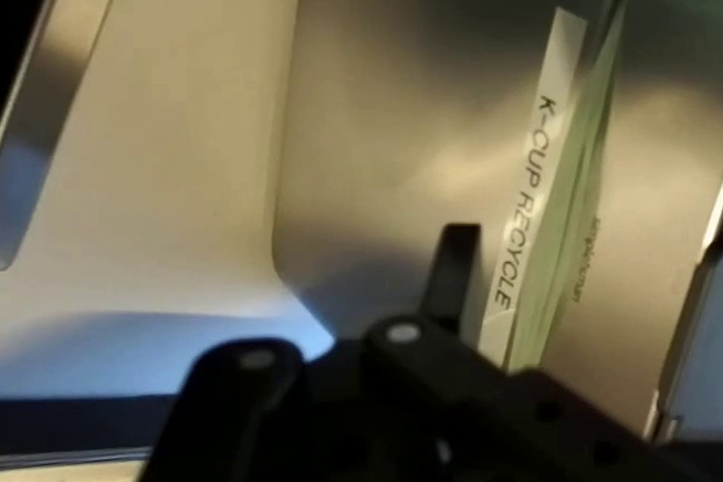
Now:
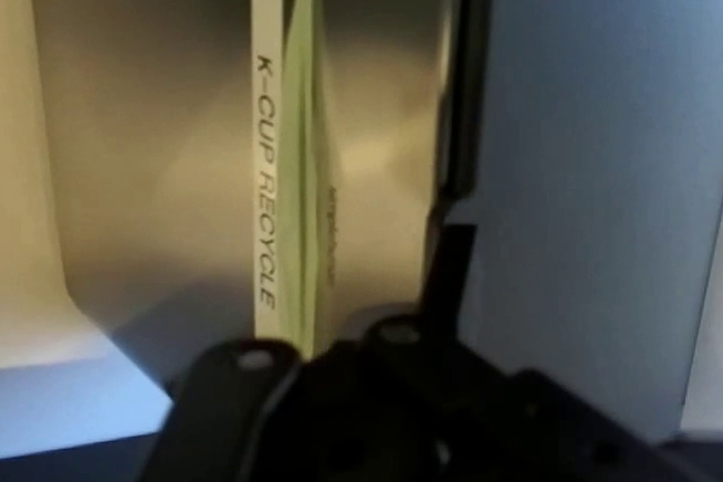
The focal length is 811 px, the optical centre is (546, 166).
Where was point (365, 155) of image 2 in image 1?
[638, 197]
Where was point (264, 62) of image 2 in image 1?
[547, 102]
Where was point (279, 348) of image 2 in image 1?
on the gripper
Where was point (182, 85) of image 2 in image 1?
[449, 104]
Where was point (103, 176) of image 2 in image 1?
[337, 165]
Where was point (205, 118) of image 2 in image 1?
[468, 136]
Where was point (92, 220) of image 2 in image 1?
[314, 201]
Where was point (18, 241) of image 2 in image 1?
[241, 208]
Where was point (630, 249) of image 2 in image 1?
out of view
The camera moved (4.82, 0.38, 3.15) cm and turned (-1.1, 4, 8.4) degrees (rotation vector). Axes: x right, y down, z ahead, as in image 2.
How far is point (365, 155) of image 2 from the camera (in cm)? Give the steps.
In image 1: (638, 197)
Lens distortion: small
Corrected for the turn = (638, 197) rotated by (1.1, -4, -8.4) degrees = (584, 172)
Shift in x = 584 - 365 = 219 px
Pixels from centre = 584 - 546 = 38 px
Depth = (focal length * move right - pixels from centre * move ahead) / shift = (811 * 4.82 - 38 * 3.15) / 219 = (3909.02 - 119.7) / 219 = 3789.32 / 219 = 17.3 cm
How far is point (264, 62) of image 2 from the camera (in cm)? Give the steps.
In image 1: (547, 102)
Lens distortion: small
Corrected for the turn = (547, 102) rotated by (1.1, -4, -8.4) degrees = (480, 91)
Shift in x = 480 - 264 = 216 px
Pixels from centre = 480 - 546 = -66 px
Depth = (focal length * move right - pixels from centre * move ahead) / shift = (811 * 4.82 - (-66) * 3.15) / 216 = (3909.02 - (-207.9)) / 216 = 4116.92 / 216 = 19.1 cm
